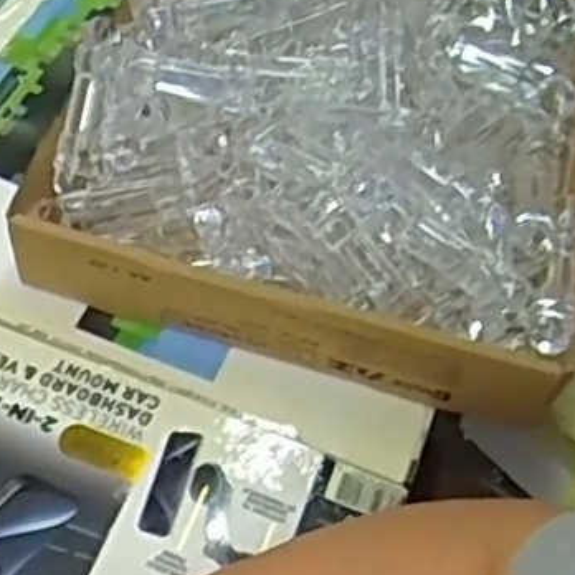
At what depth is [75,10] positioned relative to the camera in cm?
65.6

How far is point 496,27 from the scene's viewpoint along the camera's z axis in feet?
1.823

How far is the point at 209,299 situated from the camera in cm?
50.0

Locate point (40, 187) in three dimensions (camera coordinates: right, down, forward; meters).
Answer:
(-0.126, -0.051, 0.526)

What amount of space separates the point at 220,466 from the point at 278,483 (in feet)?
0.093

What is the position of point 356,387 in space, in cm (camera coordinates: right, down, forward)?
(3.4, 4.9, 51.6)

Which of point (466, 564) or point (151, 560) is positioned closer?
point (466, 564)

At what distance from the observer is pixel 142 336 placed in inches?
20.82

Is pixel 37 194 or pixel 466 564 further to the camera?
pixel 37 194

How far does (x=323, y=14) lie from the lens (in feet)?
1.905

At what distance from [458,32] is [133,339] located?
0.240 metres

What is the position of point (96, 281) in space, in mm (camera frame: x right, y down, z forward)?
(-94, -3, 510)

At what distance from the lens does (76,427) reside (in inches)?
19.59

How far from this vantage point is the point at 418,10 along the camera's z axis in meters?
0.570

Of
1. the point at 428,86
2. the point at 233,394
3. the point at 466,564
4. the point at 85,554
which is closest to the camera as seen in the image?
the point at 466,564

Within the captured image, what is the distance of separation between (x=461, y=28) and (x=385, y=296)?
166 mm

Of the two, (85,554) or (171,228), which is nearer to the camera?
(85,554)

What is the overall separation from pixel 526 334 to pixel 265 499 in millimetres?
145

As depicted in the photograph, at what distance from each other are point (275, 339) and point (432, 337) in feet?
0.260

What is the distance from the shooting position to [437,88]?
1.840 feet

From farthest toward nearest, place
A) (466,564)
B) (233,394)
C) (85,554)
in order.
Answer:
1. (233,394)
2. (85,554)
3. (466,564)

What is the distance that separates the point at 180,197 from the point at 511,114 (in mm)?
186

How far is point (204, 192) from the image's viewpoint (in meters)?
0.536
